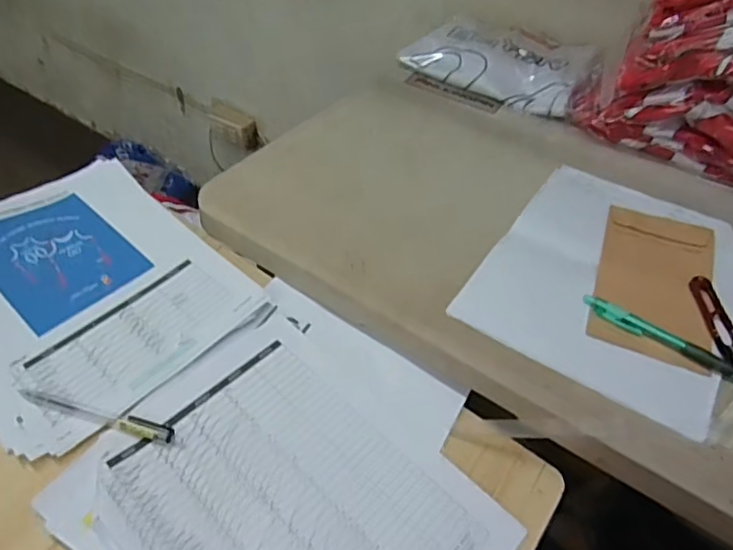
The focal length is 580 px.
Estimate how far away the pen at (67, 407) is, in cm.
45.6
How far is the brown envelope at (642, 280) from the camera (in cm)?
54.2
